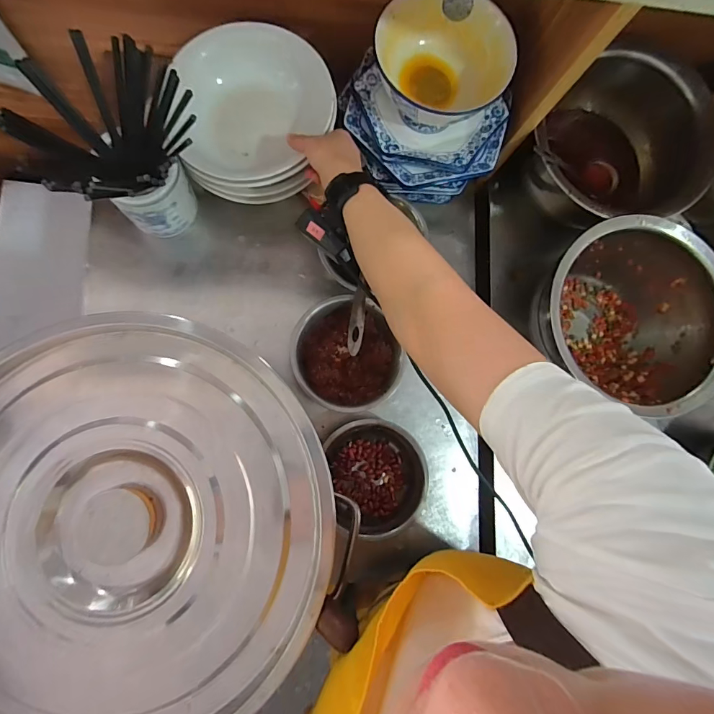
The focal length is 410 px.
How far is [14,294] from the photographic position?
0.83 metres

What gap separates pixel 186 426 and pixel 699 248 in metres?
0.69

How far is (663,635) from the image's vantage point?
0.19 meters

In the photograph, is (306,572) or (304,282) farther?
(304,282)

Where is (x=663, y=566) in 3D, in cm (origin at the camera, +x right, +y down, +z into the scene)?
(14.0, 9.6, 19.1)

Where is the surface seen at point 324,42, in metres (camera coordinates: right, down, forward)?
(-0.050, -0.480, 0.608)

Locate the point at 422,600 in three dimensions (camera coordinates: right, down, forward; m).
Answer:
(0.050, 0.186, 0.317)

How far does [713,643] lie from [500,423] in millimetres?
134

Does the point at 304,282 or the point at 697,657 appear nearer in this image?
the point at 697,657

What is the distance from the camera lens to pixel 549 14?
0.51 metres

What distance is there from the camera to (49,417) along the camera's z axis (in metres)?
0.36

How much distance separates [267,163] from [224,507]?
1.517 ft

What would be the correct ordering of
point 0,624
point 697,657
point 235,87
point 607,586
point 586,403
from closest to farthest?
point 697,657, point 607,586, point 586,403, point 0,624, point 235,87

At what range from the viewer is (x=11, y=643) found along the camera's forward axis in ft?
1.11

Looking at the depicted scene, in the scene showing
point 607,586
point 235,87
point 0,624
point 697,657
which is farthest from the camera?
point 235,87

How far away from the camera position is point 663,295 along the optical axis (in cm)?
63.4

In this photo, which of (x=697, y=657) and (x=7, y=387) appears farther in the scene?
(x=7, y=387)

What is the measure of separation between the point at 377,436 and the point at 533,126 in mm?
495

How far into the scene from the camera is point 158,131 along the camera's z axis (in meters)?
0.47

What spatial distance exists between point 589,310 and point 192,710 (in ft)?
2.42

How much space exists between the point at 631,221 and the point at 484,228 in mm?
209

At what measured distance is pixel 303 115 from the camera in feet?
1.83

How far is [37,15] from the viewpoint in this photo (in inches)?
21.63
